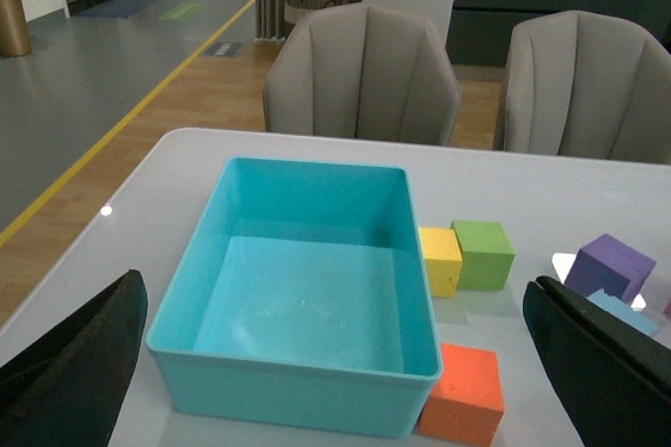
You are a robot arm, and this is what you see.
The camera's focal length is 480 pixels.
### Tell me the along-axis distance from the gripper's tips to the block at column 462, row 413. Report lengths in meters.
0.17

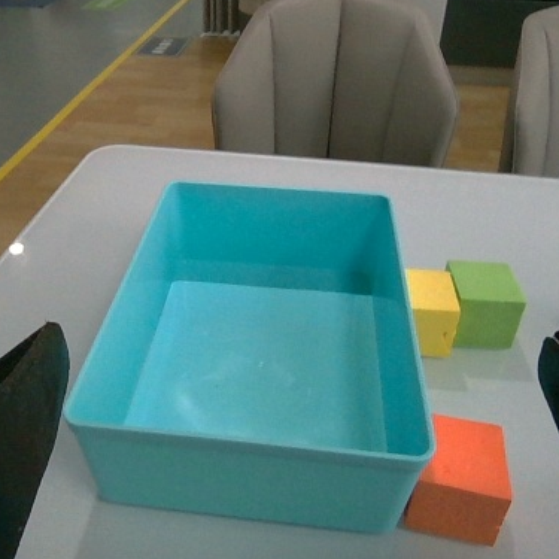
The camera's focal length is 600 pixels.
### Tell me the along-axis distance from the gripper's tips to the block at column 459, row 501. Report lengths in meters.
0.17

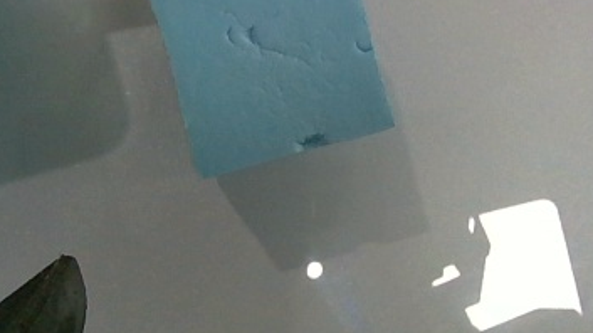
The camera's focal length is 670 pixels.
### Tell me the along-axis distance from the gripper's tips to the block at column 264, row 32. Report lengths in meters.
0.10

